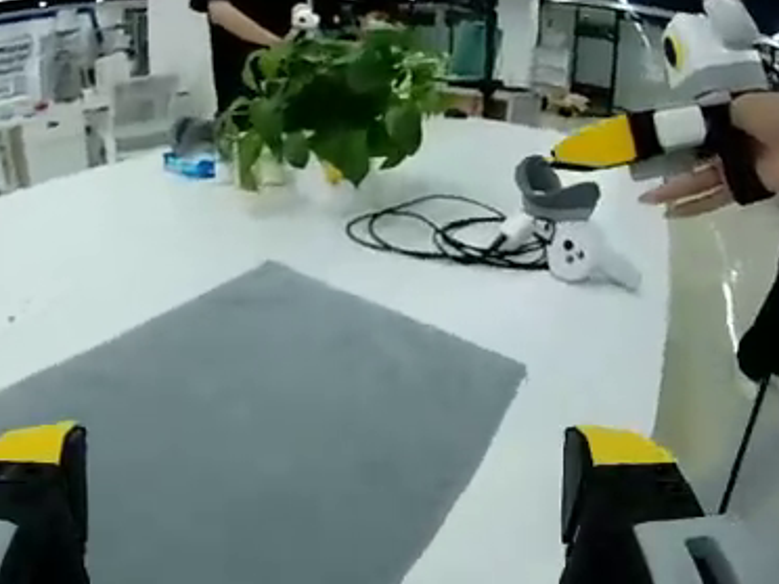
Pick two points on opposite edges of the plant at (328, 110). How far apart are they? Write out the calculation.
Actual span ≈ 38.8 cm
Opposite edges: (219, 123), (442, 98)
Span in pixels = √((442 - 219)² + (123 - 98)²) = 224 px
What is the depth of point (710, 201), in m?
0.248
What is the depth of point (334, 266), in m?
0.558
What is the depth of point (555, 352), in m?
0.396
